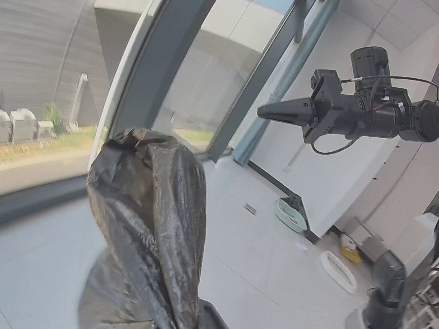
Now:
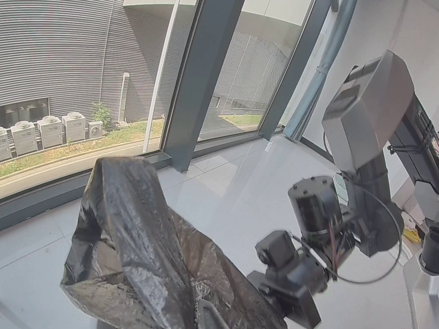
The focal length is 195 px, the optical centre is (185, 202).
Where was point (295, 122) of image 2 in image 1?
[244, 145]
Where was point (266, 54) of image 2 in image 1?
[220, 79]
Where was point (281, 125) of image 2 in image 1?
[230, 147]
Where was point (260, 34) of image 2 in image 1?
[218, 57]
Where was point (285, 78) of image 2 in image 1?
[237, 103]
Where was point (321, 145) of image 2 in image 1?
[266, 169]
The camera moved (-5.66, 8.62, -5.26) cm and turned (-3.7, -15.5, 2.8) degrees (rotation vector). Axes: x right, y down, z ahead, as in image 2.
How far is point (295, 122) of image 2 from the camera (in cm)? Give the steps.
In image 1: (244, 145)
Lens distortion: too large to triangulate
Estimated depth ~ 232.1 cm
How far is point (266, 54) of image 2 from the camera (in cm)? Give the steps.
In image 1: (220, 79)
Lens distortion: too large to triangulate
Estimated depth ~ 120.8 cm
